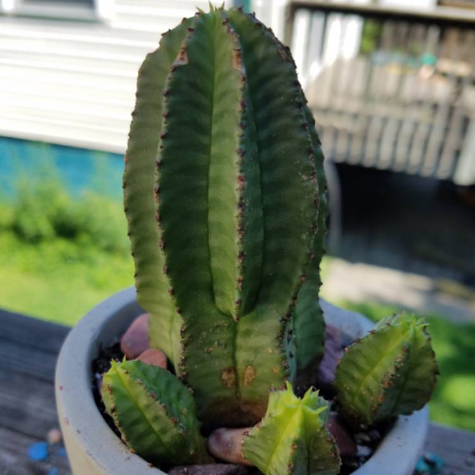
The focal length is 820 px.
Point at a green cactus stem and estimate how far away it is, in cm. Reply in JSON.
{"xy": [228, 213], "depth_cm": 23.4}
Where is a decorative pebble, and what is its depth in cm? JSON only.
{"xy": [330, 356], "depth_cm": 29.2}
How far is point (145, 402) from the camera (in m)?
0.232
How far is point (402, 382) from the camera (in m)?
0.246
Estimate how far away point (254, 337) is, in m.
0.251
